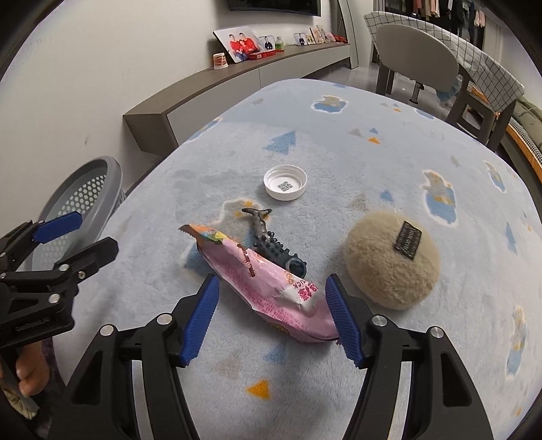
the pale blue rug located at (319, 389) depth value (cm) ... 10.3
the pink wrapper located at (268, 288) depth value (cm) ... 12.1
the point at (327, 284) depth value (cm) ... 11.5
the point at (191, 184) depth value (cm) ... 21.0
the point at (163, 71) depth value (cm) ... 62.5
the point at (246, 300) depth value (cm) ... 12.3
